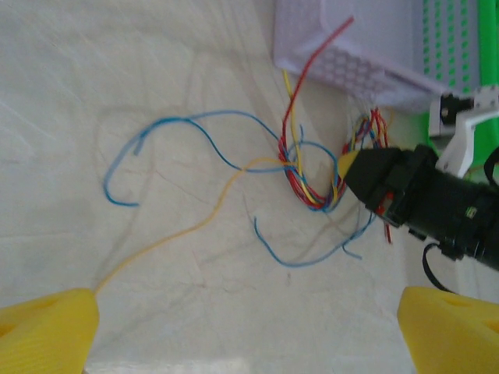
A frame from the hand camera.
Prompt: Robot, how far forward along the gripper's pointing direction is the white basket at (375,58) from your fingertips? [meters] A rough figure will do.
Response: 0.22 m

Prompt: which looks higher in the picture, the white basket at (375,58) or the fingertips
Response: the white basket at (375,58)

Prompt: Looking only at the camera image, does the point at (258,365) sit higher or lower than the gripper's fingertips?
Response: lower

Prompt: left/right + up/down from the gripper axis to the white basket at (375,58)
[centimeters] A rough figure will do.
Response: right: 11 cm, up: 6 cm

